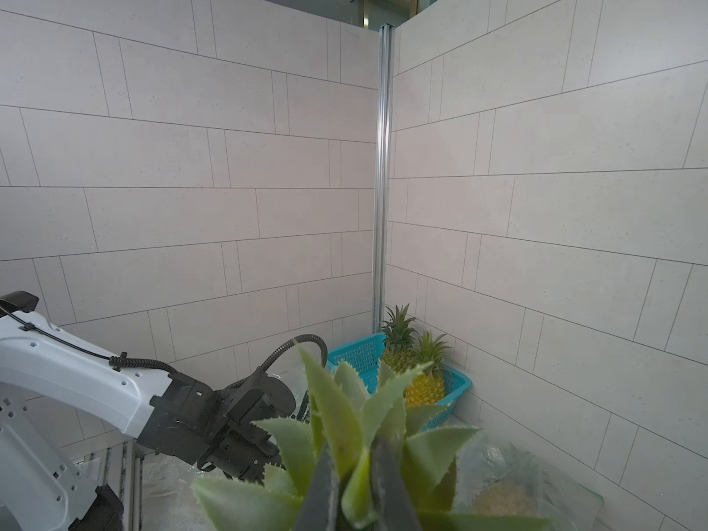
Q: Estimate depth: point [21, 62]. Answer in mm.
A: I'd estimate 528 mm.
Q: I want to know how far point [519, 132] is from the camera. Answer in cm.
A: It's about 57.6 cm away.
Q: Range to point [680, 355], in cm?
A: Close to 42.9 cm.
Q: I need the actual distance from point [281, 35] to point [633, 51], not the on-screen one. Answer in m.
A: Around 0.675 m.
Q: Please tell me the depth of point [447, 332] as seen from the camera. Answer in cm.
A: Around 77.4 cm.
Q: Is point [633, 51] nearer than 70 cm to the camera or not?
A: yes
